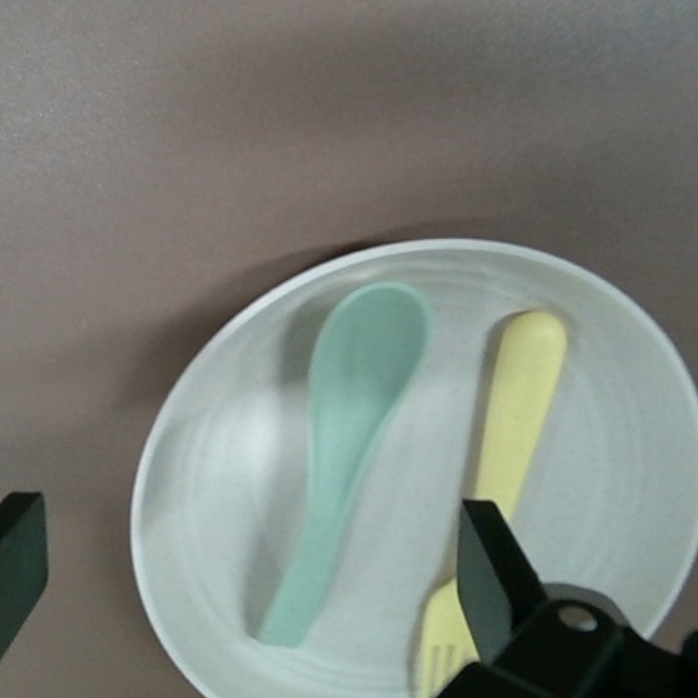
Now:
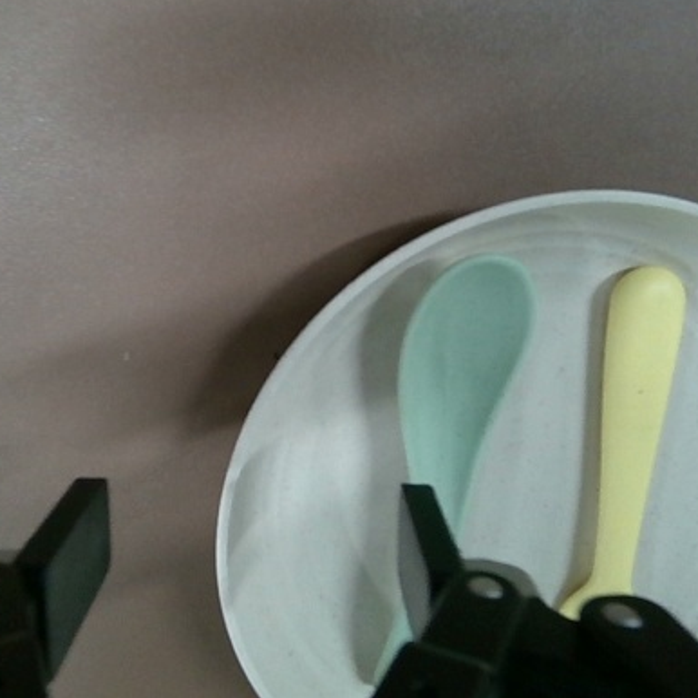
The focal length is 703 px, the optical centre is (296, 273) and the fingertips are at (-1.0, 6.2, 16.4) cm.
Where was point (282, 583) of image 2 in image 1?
[189, 538]
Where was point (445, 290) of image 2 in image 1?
[353, 307]
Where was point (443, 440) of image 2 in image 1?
[343, 435]
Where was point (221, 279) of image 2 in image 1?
[172, 270]
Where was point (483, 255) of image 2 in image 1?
[390, 282]
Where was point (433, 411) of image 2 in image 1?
[337, 409]
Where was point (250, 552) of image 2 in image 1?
[164, 507]
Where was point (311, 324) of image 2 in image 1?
[236, 318]
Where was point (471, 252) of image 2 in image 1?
[383, 277]
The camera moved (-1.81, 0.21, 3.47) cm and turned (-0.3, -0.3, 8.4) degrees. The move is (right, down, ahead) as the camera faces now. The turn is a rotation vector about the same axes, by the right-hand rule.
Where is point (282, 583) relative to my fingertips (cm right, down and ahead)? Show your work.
Same point in image 1: (189, 538)
Lens distortion: small
Without the rotation = (189, 538) rotated by (0.3, 0.3, -8.4) degrees = (232, 546)
Disparity in x = 232 - 282 = -50 px
Pixels from centre = 232 - 296 = -64 px
Depth = (focal length × move right - pixels from centre × move ahead) / disparity = (703 × (-1.81) - (-64) × 3.47) / (-50) = (-1272.43 - (-222.08)) / (-50) = -1050.35 / (-50) = 21.0 cm
Right of the camera = (x - centre x) × depth / focal length = (282 - 296) × 21.0 / 703 = -0.4 cm
Down from the camera = (y - centre y) × depth / focal length = (583 - 273) × 21.0 / 703 = 9.3 cm
From the fingertips = (right, down, depth) - fingertips = (-0.4, 9.3, 21.0) - (-1.0, 6.2, 16.4) = (0.6, 3.1, 4.6) cm
Between the fingers? no
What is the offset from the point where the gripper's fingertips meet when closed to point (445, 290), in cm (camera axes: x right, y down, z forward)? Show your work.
Same point in image 1: (353, 307)
Lens distortion: small
Without the rotation = (353, 307) rotated by (0.3, 0.3, -8.4) degrees = (361, 294)
Disparity in x = 361 - 445 = -84 px
Pixels from centre = 361 - 296 = 65 px
Depth = (focal length × move right - pixels from centre × move ahead) / disparity = (703 × (-1.81) - 65 × 3.47) / (-84) = (-1272.43 - 225.55) / (-84) = -1497.98 / (-84) = 17.8 cm
Right of the camera = (x - centre x) × depth / focal length = (445 - 296) × 17.8 / 703 = 3.8 cm
Down from the camera = (y - centre y) × depth / focal length = (290 - 273) × 17.8 / 703 = 0.4 cm
From the fingertips = (right, down, depth) - fingertips = (3.8, 0.4, 17.8) - (-1.0, 6.2, 16.4) = (4.8, -5.8, 1.4) cm
Between the fingers? no
